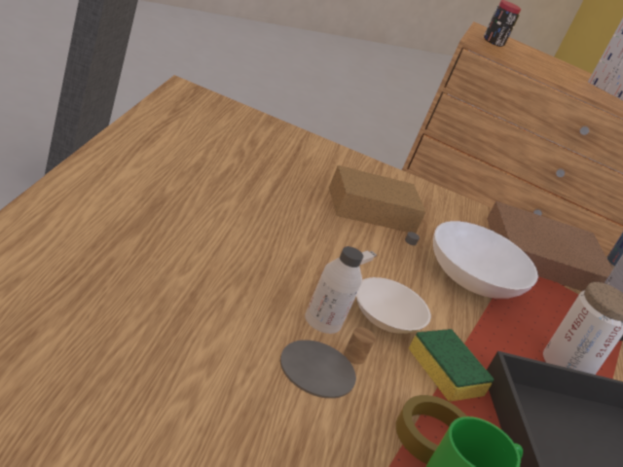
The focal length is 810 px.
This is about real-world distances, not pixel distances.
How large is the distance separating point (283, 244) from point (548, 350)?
17.20 inches

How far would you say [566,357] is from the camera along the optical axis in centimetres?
120.1

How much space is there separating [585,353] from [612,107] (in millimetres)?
1361

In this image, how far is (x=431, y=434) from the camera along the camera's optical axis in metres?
1.017

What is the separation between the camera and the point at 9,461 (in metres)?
0.786

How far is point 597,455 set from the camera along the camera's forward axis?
108.8 cm

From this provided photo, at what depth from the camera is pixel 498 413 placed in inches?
42.89

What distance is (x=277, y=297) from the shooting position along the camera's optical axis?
45.43 inches

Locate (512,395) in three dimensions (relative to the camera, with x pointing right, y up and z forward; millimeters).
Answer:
(264, -213, 1066)

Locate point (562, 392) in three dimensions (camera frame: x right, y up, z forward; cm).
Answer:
(36.5, -23.2, 117.9)

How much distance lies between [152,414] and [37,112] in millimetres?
2072

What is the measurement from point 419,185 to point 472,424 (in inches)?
30.45

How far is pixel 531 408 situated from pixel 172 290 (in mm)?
521

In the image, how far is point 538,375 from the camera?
1.158 metres

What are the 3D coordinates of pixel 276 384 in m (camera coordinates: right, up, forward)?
(-0.042, -0.186, 1.002)

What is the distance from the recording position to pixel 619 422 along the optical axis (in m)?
1.169

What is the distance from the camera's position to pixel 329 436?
95.8cm

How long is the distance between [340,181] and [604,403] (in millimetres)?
564
